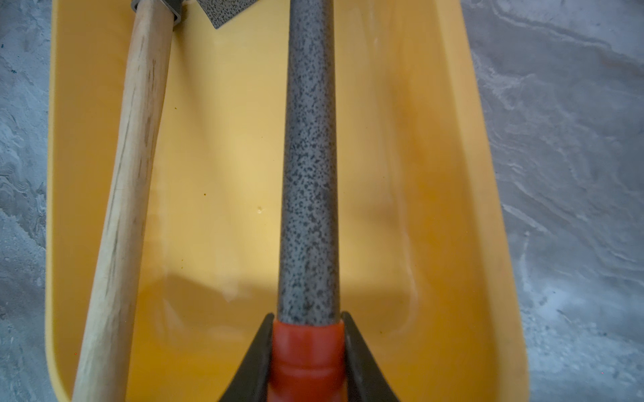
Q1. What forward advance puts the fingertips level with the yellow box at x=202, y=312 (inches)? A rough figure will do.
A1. 2

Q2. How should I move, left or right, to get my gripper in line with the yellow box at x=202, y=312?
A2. left

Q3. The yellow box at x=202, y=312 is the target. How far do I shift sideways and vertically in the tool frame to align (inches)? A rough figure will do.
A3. 3 left, 3 down

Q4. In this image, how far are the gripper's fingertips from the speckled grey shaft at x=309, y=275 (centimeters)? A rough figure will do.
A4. 4

